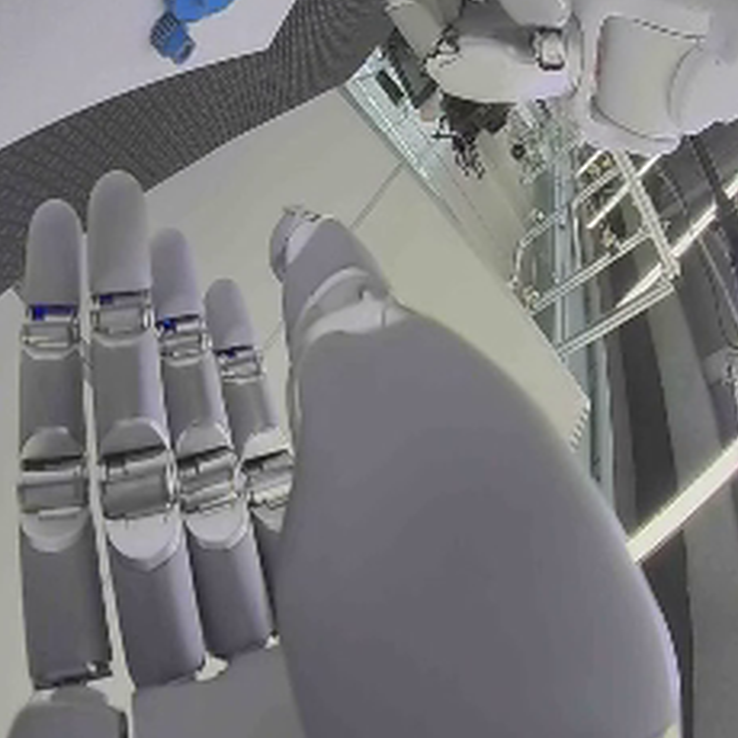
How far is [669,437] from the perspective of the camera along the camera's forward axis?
7.300ft

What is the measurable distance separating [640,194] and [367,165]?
87.0 centimetres

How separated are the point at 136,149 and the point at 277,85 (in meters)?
0.224

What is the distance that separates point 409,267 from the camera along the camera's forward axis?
1299mm

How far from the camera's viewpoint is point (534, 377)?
1.269 m

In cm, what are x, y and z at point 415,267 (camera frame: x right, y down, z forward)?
(14.1, -24.5, 130.0)

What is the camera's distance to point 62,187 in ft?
0.795

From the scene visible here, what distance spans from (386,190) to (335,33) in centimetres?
85.6

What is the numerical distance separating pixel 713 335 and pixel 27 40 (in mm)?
3051

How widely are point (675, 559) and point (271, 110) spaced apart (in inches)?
105.56

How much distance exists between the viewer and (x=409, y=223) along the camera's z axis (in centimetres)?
131.4

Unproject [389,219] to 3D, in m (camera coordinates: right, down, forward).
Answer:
(0.066, -0.369, 1.313)

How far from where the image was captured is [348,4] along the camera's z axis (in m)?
0.430

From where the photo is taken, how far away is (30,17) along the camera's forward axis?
0.408 feet

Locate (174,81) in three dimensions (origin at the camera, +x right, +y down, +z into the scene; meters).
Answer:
(-0.143, -0.172, 0.277)

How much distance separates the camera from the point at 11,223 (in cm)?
21.1

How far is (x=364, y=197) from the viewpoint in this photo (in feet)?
4.379
